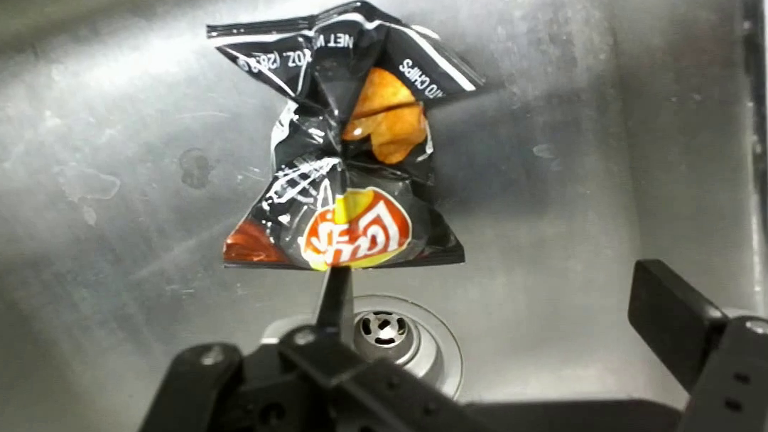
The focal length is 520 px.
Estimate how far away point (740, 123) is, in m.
0.162
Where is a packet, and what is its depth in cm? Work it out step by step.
Position in the image: (343, 212)
Opposite edges: (341, 5), (360, 267)
Apparent span = √((360 - 341)² + (267 - 5)²) = 263 px
Physical span ≈ 11.6 cm
Distance from the camera = focal length · physical span / apparent span = 520 · 11.6 / 263 = 22.9 cm
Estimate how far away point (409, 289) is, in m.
0.326
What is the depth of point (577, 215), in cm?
29.6
